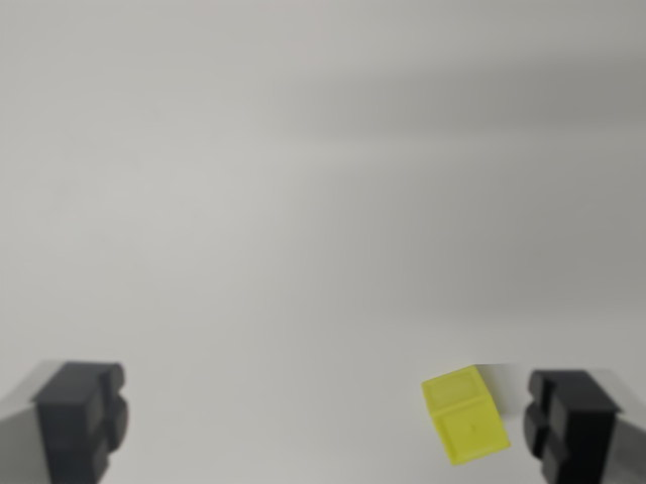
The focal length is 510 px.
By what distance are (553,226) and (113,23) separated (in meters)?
0.41

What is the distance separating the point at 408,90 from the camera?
434mm

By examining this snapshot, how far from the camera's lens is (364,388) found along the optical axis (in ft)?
1.61

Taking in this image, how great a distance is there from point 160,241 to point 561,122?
0.37m

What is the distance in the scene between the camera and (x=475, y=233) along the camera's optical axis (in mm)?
457

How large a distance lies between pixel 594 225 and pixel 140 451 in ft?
1.58

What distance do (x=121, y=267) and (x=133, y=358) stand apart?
0.09m

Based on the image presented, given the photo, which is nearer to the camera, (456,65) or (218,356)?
(456,65)

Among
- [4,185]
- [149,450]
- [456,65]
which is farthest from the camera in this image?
[149,450]

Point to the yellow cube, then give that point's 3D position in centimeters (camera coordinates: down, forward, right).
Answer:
(464, 415), at (14.6, 43.5, 11.3)

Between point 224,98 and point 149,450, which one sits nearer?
point 224,98

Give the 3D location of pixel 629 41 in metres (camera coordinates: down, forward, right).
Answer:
(-0.165, 0.419, 0.243)

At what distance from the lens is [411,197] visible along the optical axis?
17.80 inches

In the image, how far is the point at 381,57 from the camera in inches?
16.89

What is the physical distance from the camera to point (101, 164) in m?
0.46

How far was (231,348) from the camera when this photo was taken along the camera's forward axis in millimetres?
488

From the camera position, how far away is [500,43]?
0.42 m

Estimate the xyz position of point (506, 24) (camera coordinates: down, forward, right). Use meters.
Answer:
(-0.179, 0.420, 0.143)
